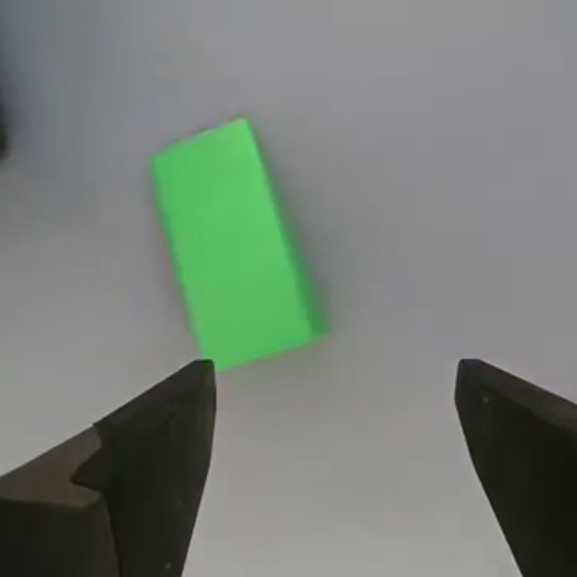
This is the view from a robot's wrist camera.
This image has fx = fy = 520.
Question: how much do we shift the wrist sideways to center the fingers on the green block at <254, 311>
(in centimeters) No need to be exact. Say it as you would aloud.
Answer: left by two centimetres

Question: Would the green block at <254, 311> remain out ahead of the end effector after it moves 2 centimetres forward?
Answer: yes

